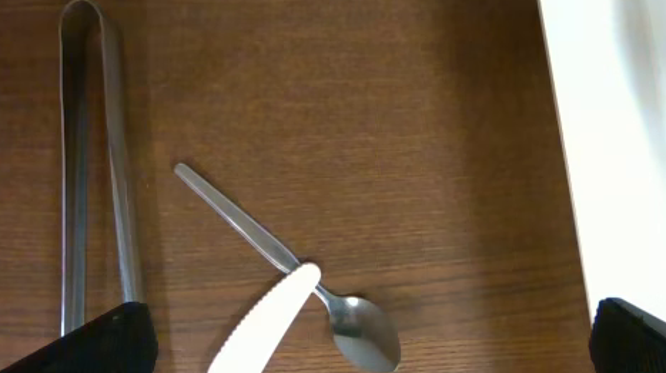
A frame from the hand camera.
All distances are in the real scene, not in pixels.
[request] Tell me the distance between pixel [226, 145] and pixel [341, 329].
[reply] 4.1 inches
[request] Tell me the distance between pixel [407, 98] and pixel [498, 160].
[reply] 2.2 inches
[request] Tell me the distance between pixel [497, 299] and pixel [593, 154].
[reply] 3.5 inches
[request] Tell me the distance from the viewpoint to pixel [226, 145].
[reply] 9.2 inches
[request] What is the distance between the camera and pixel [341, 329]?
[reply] 8.8 inches
